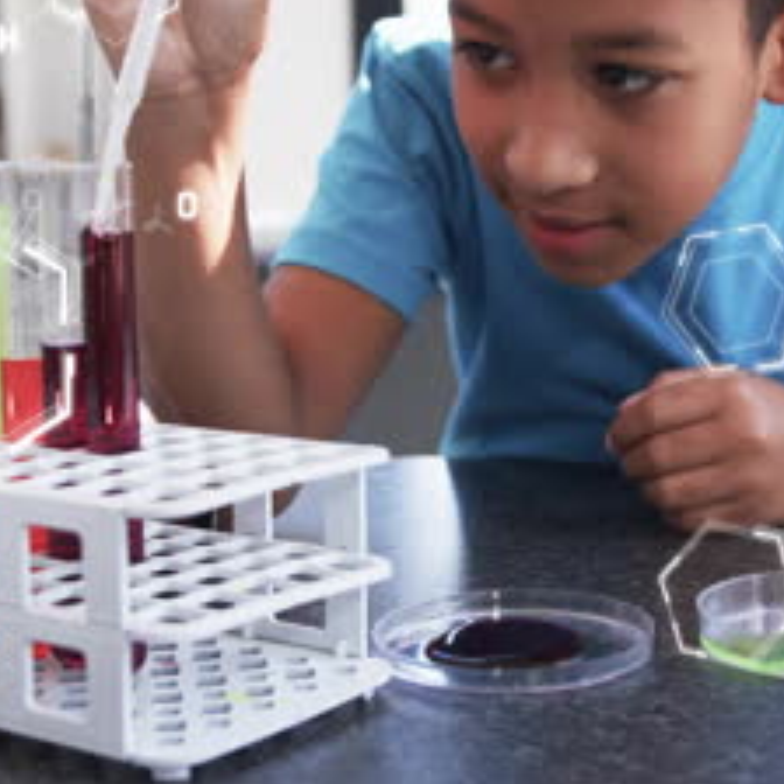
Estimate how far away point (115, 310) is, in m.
0.545
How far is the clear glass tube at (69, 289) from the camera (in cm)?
55.8
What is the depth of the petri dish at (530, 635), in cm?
62.7
